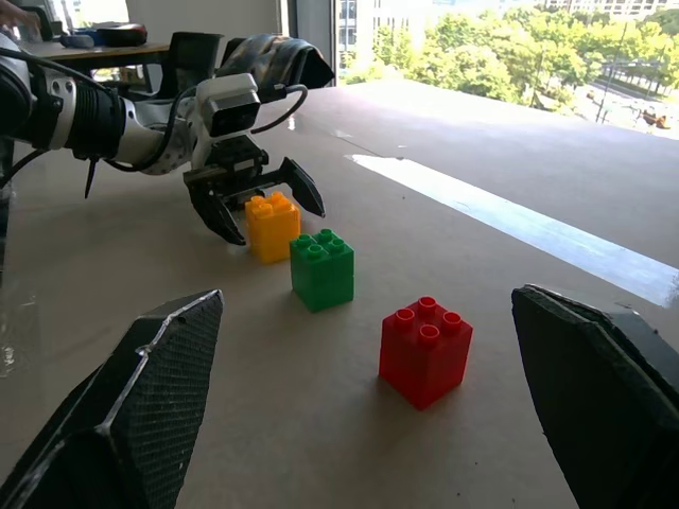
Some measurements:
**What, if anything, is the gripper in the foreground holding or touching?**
The gripper in the foreground is open and is not holding anything.

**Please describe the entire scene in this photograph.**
Three toy building blocks, coloured orange, green and red, stand on a broad grey surface between the dark jaws of a gripper in the foreground. At the upper left, a white and black robotic arm with a black gripper reaches towards the orange block, with dark chairs and a table behind it. Large windows in the background look out on green trees and buildings.

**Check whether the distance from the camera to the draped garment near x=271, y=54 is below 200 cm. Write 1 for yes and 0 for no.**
1

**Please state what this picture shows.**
The picture shows a robotic arm and coloured toy blocks on a grey surface, seen from between the jaws of an open gripper.

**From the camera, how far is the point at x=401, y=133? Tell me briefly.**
Roughly 60.7 cm from the viewpoint.

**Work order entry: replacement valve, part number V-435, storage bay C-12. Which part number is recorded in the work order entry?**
V-435

